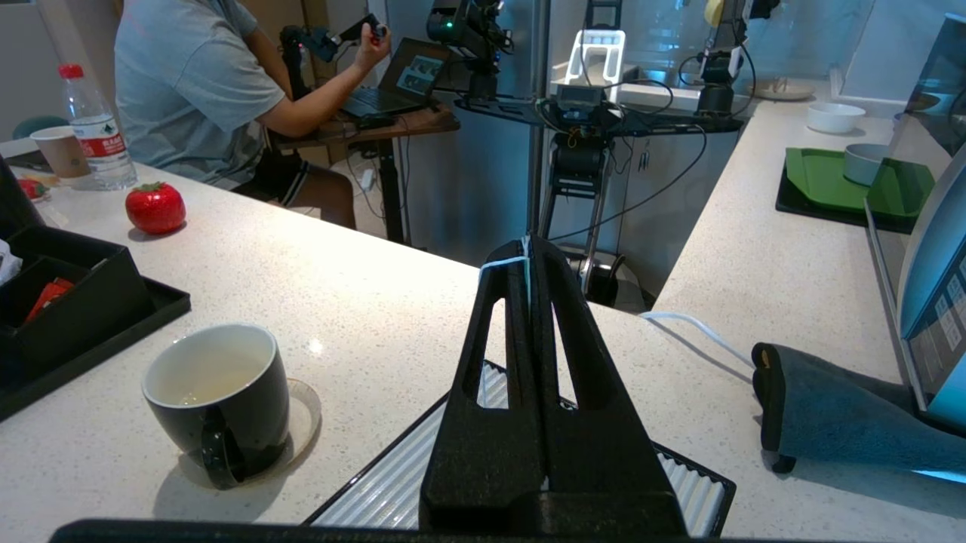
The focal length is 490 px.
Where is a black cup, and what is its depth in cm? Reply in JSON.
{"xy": [202, 378], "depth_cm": 37.9}
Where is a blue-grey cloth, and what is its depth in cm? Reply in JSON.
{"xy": [196, 87], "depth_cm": 115.3}
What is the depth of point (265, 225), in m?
0.76
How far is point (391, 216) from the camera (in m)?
1.71
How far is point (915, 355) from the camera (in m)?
0.42
